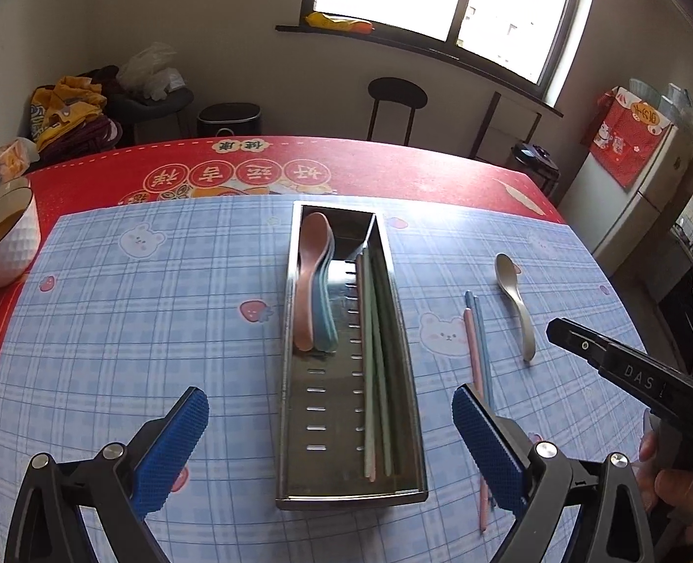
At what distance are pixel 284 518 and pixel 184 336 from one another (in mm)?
171

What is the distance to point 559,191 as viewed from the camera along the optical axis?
1.642m

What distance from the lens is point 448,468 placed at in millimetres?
204

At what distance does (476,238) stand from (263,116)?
3.379ft

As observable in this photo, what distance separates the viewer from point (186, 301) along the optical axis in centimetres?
25.7

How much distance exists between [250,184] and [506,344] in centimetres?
38.4

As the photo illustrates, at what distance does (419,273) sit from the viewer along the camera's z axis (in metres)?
0.343

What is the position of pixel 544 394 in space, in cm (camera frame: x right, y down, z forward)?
(22.2, 12.0, 26.6)

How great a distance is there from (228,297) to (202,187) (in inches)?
7.89

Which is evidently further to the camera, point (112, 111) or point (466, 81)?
point (466, 81)

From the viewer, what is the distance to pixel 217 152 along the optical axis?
0.446 m

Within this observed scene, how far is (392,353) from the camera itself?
0.781 feet

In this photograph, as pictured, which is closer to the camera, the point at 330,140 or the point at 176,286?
the point at 176,286

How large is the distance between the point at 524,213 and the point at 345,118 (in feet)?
2.999

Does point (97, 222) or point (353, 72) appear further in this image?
point (353, 72)

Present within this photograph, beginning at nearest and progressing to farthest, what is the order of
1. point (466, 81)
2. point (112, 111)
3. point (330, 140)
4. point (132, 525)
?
point (132, 525) → point (330, 140) → point (112, 111) → point (466, 81)

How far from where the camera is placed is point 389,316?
10.10 inches

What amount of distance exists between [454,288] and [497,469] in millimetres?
286

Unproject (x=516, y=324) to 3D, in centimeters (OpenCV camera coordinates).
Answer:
(20.7, 4.9, 32.3)

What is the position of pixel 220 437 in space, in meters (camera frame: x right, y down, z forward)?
(-0.092, 0.115, 0.189)

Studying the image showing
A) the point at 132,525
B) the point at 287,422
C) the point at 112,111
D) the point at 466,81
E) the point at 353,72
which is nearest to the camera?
the point at 132,525

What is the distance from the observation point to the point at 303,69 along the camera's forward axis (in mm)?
964

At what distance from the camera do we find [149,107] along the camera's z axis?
0.679 meters
